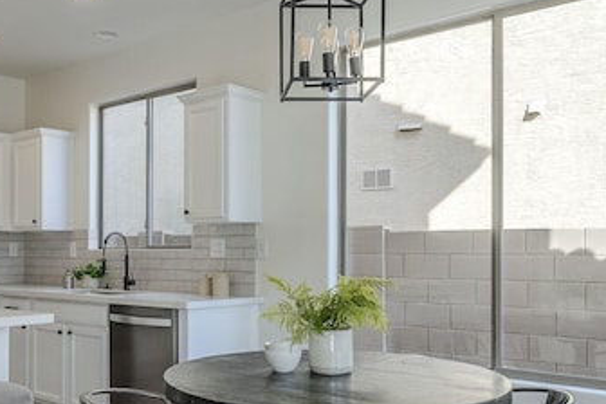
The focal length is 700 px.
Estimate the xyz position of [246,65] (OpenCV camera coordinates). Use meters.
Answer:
(-0.38, -0.89, 4.72)

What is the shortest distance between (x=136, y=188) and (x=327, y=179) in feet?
6.07

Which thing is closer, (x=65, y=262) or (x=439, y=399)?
(x=439, y=399)

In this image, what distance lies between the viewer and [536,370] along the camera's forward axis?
3631 mm

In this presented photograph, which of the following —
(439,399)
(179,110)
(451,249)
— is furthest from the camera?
(179,110)

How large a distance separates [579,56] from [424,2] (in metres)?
0.86

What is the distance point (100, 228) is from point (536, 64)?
3536mm

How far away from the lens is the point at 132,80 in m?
5.42

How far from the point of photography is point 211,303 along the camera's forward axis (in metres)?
4.23

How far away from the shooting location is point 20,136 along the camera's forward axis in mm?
5764

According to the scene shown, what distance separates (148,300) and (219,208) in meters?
0.73

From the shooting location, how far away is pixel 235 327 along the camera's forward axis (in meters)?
4.42

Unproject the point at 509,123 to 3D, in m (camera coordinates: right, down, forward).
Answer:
(1.04, -0.39, 3.82)

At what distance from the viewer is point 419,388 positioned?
7.38 feet

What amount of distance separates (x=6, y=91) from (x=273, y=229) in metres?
3.25

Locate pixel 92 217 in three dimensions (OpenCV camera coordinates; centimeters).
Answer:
(-174, 12, 568)

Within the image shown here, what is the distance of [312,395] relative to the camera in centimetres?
211

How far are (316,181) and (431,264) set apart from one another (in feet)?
2.80

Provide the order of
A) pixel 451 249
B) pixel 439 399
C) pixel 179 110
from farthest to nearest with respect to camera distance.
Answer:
pixel 179 110 → pixel 451 249 → pixel 439 399

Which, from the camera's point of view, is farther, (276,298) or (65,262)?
(65,262)

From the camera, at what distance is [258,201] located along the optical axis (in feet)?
15.0

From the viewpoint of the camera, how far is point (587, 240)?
3547 millimetres

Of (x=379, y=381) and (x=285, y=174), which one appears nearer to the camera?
(x=379, y=381)
